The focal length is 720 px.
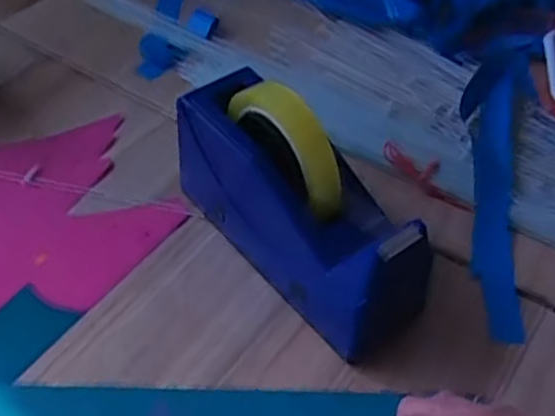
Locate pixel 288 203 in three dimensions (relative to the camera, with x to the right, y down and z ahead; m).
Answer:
(0.007, -0.003, 0.464)

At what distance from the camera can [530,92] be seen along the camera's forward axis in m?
0.67

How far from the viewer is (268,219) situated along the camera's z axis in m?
0.48

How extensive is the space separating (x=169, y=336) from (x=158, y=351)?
0.01m

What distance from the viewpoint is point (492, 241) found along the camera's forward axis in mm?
553

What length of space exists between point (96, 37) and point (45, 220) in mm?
230

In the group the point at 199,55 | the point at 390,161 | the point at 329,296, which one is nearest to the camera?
the point at 329,296

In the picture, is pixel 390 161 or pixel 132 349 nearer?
pixel 132 349

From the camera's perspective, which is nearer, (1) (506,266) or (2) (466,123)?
(1) (506,266)

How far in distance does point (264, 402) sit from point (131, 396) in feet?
0.27

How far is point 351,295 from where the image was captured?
0.43 meters

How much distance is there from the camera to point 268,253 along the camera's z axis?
49.5 cm

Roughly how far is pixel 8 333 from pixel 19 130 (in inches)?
8.49

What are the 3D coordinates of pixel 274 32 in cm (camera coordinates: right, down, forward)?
(-0.3, -18.5, 76.1)

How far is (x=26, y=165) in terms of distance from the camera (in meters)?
0.59

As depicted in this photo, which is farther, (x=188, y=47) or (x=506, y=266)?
(x=188, y=47)

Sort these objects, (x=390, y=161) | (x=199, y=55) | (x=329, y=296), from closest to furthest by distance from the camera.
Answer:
(x=329, y=296)
(x=390, y=161)
(x=199, y=55)

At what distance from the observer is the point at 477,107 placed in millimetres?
653

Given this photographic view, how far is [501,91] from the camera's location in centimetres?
65.8

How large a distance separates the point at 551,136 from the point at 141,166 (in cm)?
37.3

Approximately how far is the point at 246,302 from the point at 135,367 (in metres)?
0.09

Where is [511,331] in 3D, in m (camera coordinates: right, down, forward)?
(0.164, 0.087, 0.501)

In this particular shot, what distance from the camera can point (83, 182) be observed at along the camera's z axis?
1.914ft
